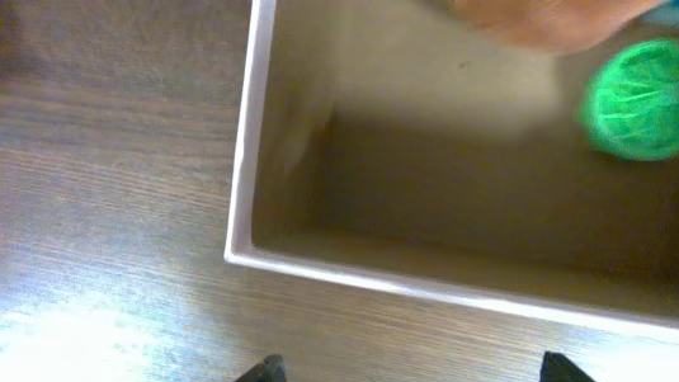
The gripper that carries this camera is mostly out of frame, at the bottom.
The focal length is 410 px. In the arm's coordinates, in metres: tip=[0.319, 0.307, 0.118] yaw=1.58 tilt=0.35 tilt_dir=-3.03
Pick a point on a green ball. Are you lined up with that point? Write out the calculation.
Green ball: pixel (652, 100)
Going straight down, the gripper lands at: (412, 273)
Offset right in the image ≈ 0.107 m
Offset up in the image ≈ 0.084 m
Image right, in the arm's axes = (cos(yaw), sin(yaw)) = (cos(1.58), sin(1.58)) = (-0.009, 1.000)
Image up, in the arm's axes = (-sin(yaw), cos(yaw)) = (-1.000, -0.009)
Move = offset right × image right + offset up × image up = 0.107 × (-0.009, 1.000) + 0.084 × (-1.000, -0.009) = (-0.085, 0.106) m
New position = tip + move = (0.319, 0.307) + (-0.085, 0.106) = (0.234, 0.413) m
Distance to move = √((-0.085)² + 0.106²) = 0.136 m
Lined up (within 0.02 m)? 0.136 ≥ 0.02, so no
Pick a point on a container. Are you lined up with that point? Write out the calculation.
Container: pixel (427, 189)
Going straight down, the gripper lands at: (412, 273)
Offset right in the image ≈ 0.007 m
Offset up in the image ≈ 0.044 m
Image right, in the arm's axes = (cos(yaw), sin(yaw)) = (cos(1.58), sin(1.58)) = (-0.009, 1.000)
Image up, in the arm's axes = (-sin(yaw), cos(yaw)) = (-1.000, -0.009)
Move = offset right × image right + offset up × image up = 0.007 × (-0.009, 1.000) + 0.044 × (-1.000, -0.009) = (-0.044, 0.007) m
New position = tip + move = (0.319, 0.307) + (-0.044, 0.007) = (0.275, 0.314) m
Distance to move = √((-0.044)² + 0.007²) = 0.045 m
Lined up (within 0.02 m)? 0.045 ≥ 0.02, so no
